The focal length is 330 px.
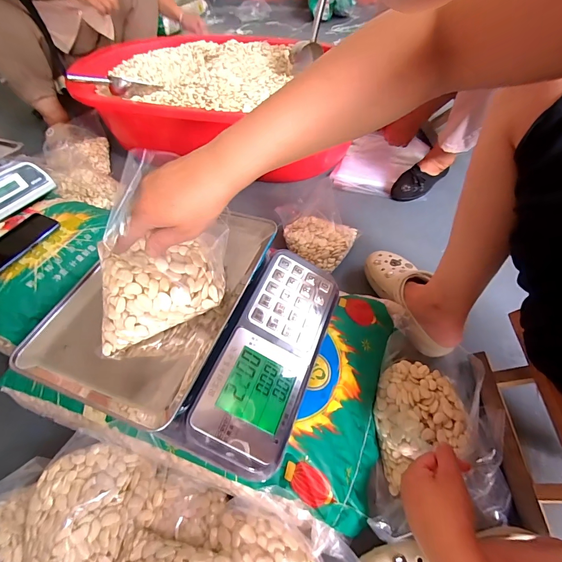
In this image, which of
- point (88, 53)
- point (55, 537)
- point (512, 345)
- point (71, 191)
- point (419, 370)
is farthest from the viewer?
point (88, 53)

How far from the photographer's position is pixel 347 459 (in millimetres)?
459

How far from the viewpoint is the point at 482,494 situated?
0.50 metres

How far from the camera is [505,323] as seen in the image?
69.3 centimetres

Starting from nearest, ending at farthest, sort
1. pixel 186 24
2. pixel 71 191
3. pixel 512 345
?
pixel 512 345 < pixel 71 191 < pixel 186 24

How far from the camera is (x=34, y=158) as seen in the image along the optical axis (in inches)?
42.28

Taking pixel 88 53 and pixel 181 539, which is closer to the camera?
pixel 181 539

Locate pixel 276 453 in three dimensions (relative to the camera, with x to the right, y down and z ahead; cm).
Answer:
(-0.6, 20.8, 39.5)

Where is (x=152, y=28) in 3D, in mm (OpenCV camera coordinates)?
(-498, -979, 1275)

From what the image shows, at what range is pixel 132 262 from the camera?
0.39 m

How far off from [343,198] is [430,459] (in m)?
0.74

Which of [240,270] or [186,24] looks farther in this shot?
[186,24]

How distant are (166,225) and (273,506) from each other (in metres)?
0.38

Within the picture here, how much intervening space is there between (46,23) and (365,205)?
1.20 meters

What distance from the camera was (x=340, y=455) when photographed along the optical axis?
0.45m

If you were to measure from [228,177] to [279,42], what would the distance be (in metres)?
1.09

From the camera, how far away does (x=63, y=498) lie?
1.436 ft

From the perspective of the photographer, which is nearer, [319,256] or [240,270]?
[240,270]

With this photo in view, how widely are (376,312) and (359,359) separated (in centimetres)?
10.4

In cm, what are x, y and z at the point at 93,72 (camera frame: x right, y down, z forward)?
(-68.0, -75.4, 118.9)

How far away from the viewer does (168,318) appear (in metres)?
0.40

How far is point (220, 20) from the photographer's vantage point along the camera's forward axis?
2.15 meters

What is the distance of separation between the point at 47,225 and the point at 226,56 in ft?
2.38
